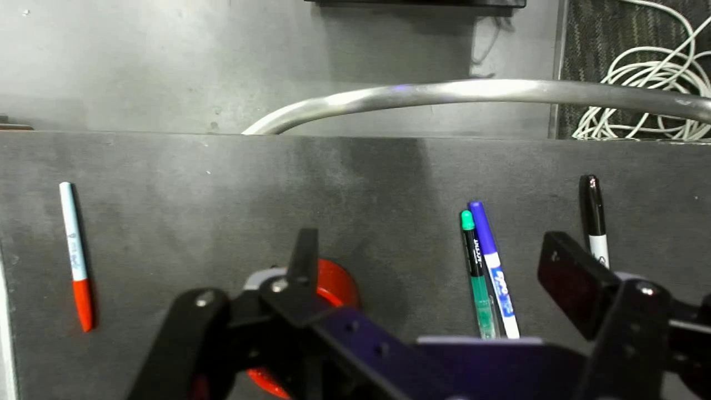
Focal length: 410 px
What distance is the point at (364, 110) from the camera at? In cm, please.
43.5cm
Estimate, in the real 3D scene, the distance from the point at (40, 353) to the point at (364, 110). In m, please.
0.409m
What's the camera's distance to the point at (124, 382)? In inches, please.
15.9in
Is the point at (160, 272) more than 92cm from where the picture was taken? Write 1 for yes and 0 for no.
0
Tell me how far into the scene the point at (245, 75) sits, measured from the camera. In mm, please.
1193mm
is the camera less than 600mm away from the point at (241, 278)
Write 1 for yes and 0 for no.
1
